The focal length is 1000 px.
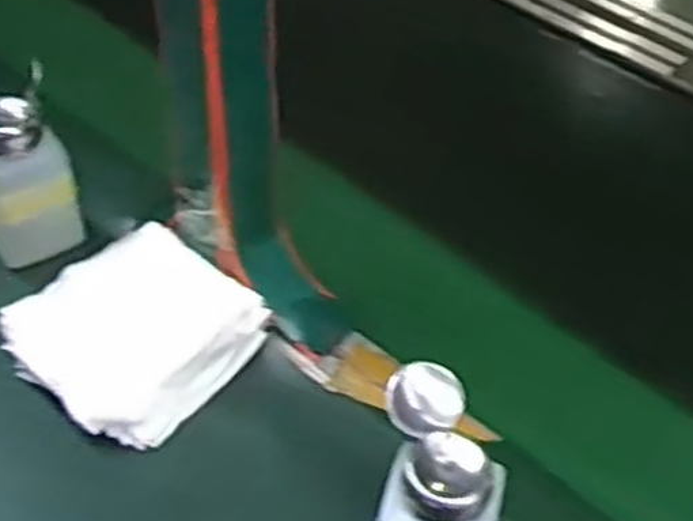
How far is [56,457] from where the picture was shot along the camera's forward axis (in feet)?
1.751

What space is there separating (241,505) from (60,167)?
23.5 centimetres

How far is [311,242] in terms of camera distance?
63.6 centimetres

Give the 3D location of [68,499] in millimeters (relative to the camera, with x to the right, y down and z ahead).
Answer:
(-139, 119, 516)

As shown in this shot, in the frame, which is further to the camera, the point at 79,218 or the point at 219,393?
the point at 79,218

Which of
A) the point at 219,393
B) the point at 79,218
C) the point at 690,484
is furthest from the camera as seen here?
the point at 690,484

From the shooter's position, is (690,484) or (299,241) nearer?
(299,241)

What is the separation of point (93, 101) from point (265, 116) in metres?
0.101

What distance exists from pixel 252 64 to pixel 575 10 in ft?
1.581

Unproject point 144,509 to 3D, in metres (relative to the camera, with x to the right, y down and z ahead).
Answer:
(-0.101, 0.125, 0.518)

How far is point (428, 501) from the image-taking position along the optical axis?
0.429m

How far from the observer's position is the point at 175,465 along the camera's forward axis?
0.535 m

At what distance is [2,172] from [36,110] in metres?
0.041

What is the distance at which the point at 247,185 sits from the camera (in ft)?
1.942

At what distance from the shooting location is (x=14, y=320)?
1.883 feet

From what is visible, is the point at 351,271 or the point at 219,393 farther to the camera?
the point at 351,271

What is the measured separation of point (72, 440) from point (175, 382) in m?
0.060

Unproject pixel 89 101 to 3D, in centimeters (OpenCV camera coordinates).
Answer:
(-15.0, -9.3, 58.7)

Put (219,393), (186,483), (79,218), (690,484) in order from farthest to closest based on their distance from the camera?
(690,484), (79,218), (219,393), (186,483)

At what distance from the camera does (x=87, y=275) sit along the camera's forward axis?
23.68 inches

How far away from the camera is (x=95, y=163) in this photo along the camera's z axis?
0.612 metres

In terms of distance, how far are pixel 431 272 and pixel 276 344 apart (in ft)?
0.456

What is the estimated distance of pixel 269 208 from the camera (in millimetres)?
610
